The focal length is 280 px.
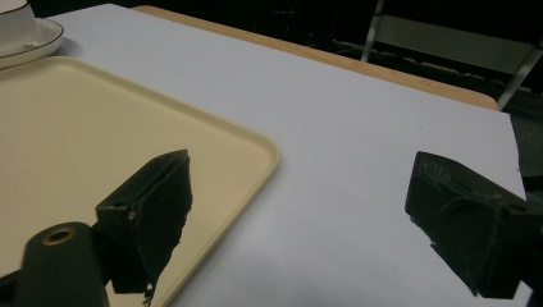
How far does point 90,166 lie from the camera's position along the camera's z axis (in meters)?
0.253

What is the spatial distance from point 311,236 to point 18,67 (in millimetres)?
428

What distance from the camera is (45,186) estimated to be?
9.21 inches

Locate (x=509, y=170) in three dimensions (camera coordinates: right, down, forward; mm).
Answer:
(244, 18, 284)

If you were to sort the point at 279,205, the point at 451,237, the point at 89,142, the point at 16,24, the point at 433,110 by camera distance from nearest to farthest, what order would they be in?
the point at 451,237, the point at 279,205, the point at 89,142, the point at 433,110, the point at 16,24

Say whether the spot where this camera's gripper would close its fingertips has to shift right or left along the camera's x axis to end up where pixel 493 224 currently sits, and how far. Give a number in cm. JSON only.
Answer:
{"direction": "right", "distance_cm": 4.1}

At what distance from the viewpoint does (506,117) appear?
36.0 cm

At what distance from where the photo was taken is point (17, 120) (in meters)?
0.295

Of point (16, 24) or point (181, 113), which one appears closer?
point (181, 113)

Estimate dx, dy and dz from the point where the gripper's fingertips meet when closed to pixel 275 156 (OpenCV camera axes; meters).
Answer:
(-0.004, -0.003, 0.153)

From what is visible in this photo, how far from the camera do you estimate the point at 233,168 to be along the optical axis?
0.263 meters

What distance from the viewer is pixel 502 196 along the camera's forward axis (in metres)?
0.064

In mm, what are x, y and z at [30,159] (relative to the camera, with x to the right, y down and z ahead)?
(-223, 6, 256)

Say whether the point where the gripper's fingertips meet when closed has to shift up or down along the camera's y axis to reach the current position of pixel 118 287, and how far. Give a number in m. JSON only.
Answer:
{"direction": "down", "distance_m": 0.027}

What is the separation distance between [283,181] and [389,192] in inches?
3.85

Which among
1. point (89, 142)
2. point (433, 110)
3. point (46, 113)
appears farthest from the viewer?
point (433, 110)

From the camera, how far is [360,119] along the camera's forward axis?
13.37 inches

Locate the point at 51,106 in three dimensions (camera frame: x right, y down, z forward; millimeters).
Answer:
(-253, -54, 319)

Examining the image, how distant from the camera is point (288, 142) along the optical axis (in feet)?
0.982

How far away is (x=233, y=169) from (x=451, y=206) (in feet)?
0.675

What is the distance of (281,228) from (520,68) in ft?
5.423

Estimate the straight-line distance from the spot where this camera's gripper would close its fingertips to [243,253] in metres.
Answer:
0.116

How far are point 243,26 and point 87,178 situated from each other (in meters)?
1.596

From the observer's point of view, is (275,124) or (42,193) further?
(275,124)

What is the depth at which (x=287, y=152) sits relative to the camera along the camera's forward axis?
11.32 inches

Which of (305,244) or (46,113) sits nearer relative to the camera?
(305,244)

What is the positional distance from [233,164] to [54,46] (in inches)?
13.64
